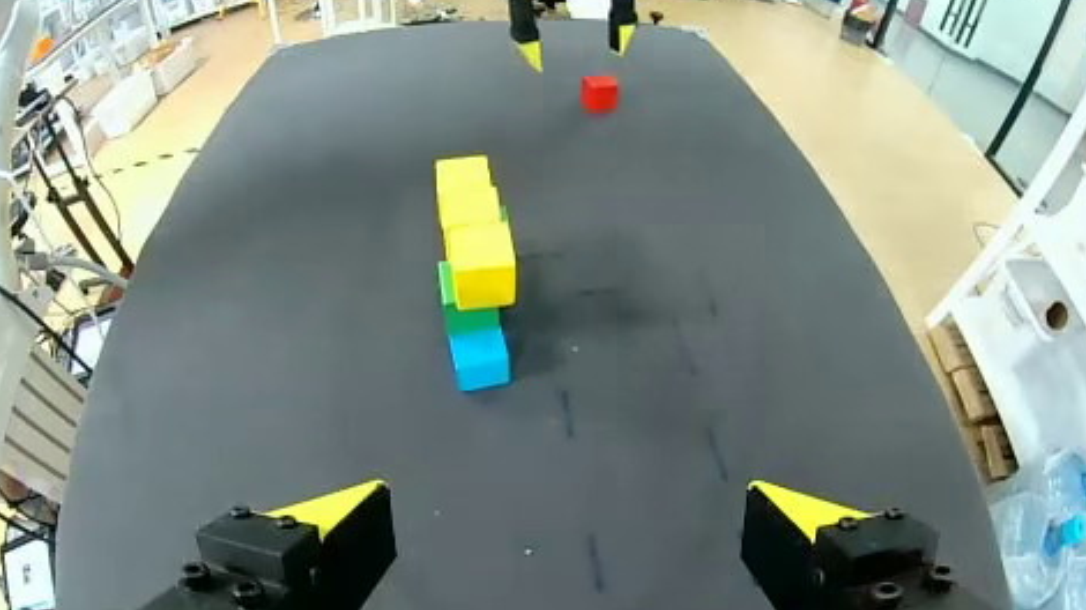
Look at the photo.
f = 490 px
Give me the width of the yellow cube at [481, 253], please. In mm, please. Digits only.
28
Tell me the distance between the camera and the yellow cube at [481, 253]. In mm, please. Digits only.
229
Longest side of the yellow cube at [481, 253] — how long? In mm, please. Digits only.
40
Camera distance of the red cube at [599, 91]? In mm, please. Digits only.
466
